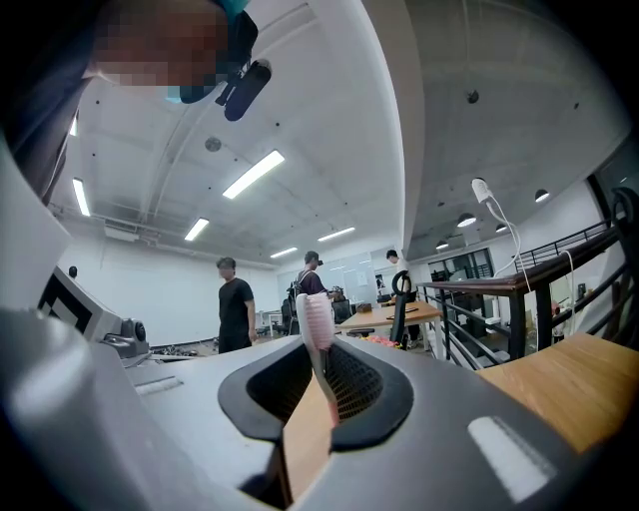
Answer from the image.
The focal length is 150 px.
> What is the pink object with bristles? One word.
Toothbrush
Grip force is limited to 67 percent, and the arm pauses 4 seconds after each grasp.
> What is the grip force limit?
67 percent
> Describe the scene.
A wide fisheye view shows a gripper with dark, textured fingers around a pink toothbrush. Behind it is a bright, white-walled room with several people, wooden tables and strip lights on the ceiling. A black railing runs along the right side.
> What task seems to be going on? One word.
Grasping
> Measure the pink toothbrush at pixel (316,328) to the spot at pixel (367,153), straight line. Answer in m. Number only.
3.33
